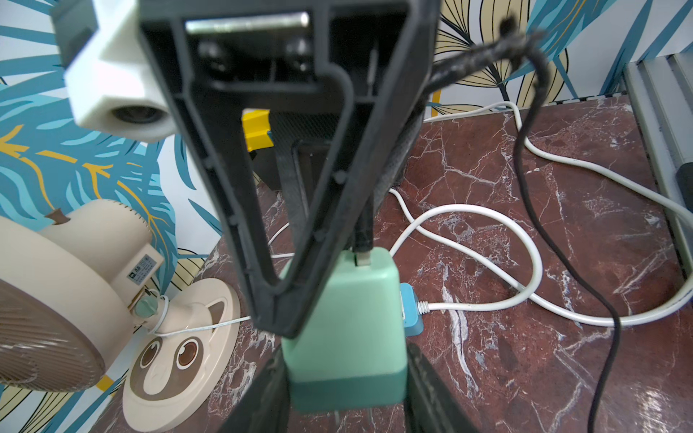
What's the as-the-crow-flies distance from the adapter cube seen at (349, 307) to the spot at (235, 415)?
38mm.

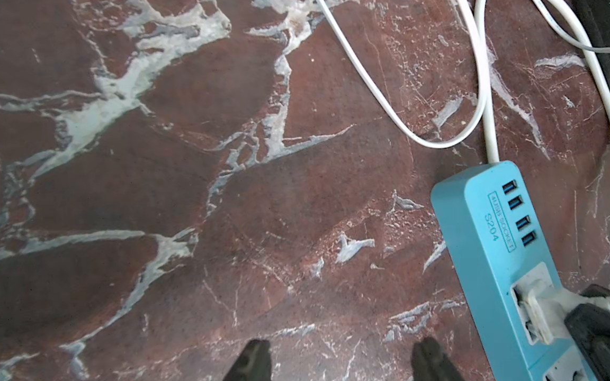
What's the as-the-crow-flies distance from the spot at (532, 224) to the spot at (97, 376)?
234mm.

